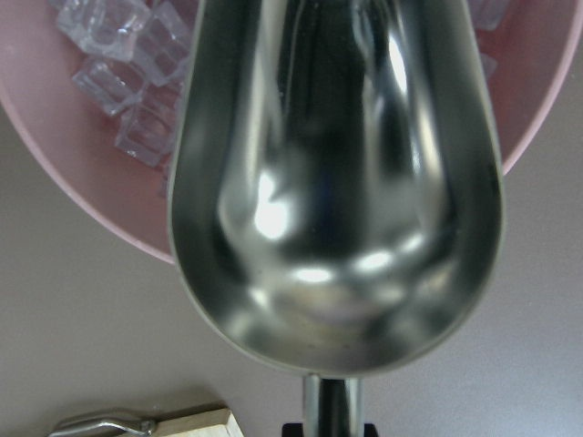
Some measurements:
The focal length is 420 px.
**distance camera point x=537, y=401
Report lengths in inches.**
~11.9 in

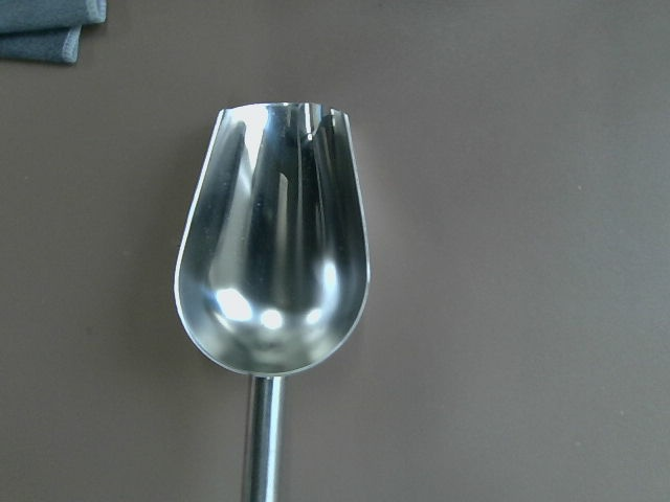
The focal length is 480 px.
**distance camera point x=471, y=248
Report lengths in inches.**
~10.4 in

